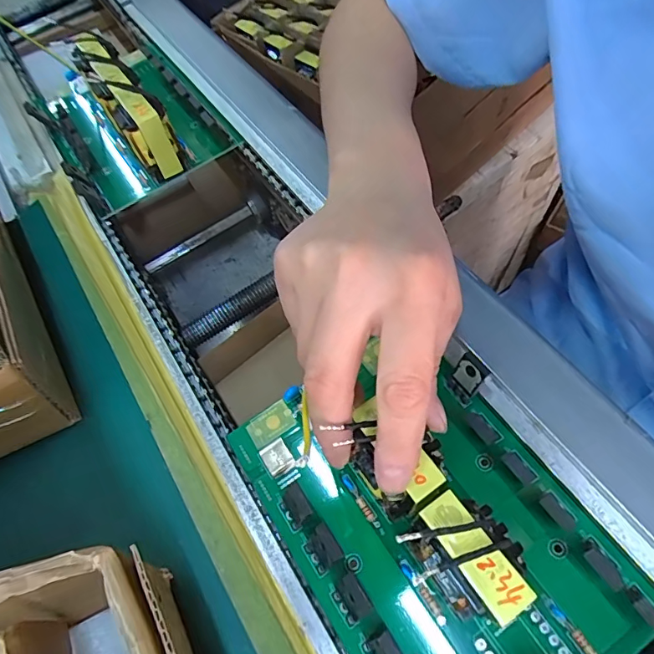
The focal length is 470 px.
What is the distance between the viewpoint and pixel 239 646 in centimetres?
19.5

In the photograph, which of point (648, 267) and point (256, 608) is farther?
point (648, 267)

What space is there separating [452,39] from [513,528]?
0.916 feet

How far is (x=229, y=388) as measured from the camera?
379 mm

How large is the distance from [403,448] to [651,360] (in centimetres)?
18.0

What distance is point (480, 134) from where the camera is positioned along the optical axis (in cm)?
55.8

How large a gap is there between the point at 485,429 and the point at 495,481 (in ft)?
0.08

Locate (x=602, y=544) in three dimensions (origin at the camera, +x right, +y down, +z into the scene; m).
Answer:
(0.123, 0.097, 0.210)

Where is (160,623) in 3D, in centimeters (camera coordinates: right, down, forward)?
(-5.2, 9.2, 14.5)

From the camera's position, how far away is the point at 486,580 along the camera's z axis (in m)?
0.16

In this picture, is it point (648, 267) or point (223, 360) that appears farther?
point (223, 360)

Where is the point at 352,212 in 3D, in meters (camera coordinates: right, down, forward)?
(0.011, -0.047, 0.193)

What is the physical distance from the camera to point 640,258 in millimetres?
237

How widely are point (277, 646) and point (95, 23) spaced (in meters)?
0.81

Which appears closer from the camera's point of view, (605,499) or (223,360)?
(605,499)

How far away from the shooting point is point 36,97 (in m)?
0.43

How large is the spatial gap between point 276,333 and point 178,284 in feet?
0.39

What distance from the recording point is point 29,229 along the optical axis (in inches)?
13.00

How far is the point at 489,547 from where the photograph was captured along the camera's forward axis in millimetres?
164

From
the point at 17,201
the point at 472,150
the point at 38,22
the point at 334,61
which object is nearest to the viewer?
the point at 334,61

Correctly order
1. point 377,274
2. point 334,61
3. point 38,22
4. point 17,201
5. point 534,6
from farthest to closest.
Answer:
point 38,22 → point 17,201 → point 334,61 → point 534,6 → point 377,274

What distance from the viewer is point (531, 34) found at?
10.33 inches

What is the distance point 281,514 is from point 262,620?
0.151ft
